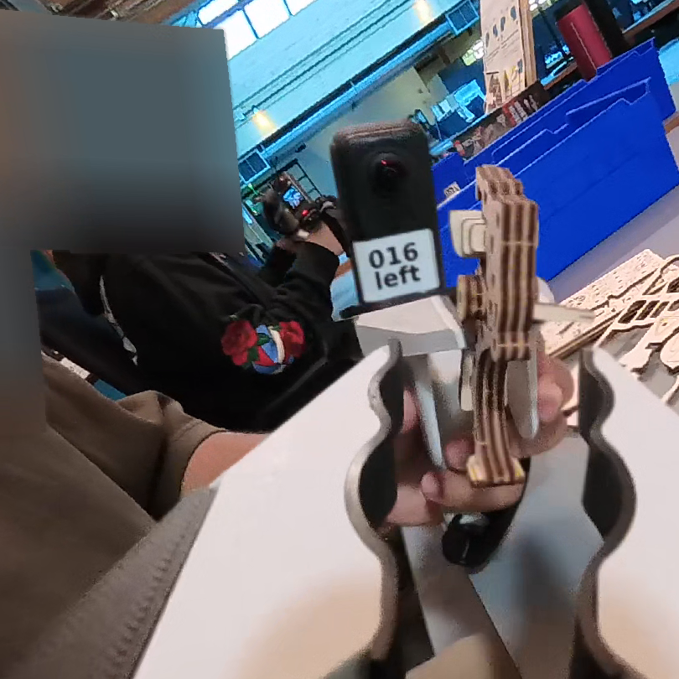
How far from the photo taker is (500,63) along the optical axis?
144.4cm

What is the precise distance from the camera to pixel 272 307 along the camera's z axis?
1271mm

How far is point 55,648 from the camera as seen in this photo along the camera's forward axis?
0.076 meters

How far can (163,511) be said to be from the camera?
0.440m

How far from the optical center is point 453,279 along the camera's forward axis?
2.199 ft

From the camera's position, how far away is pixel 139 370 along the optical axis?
1.309 meters

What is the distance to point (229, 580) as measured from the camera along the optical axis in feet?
0.266
